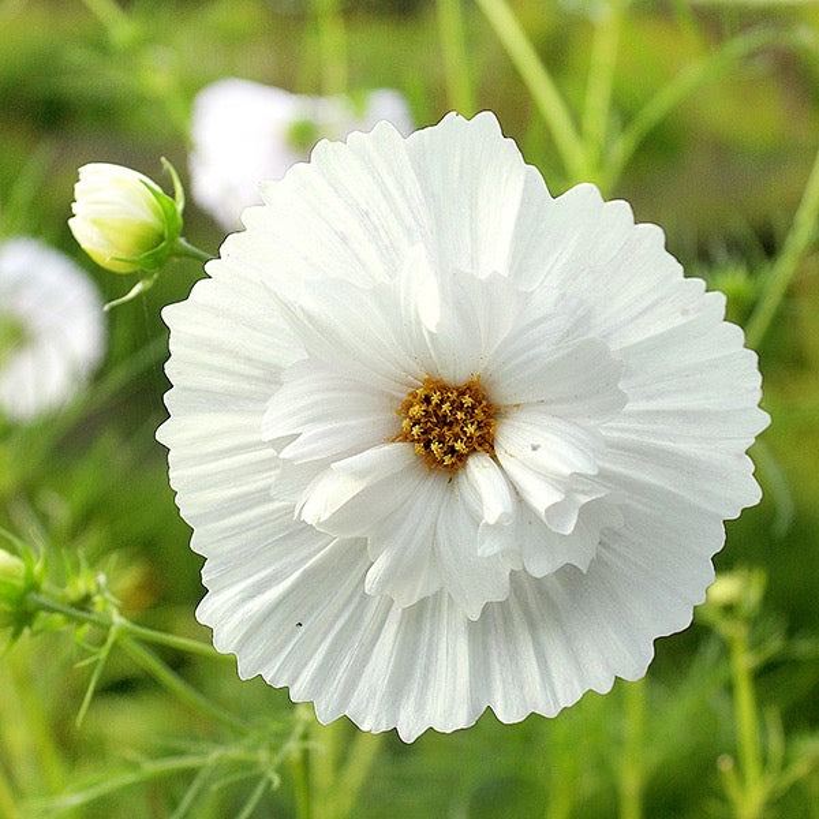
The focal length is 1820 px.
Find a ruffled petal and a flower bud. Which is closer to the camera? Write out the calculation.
Ruffled petal: at (326, 414), depth ≈ 19.8 cm
Flower bud: at (124, 217), depth ≈ 22.2 cm
Comparison: 19.8 < 22.2
Closer to the camera: ruffled petal
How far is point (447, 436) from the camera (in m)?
0.21
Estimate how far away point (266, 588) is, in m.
0.21
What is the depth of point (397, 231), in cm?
20.3
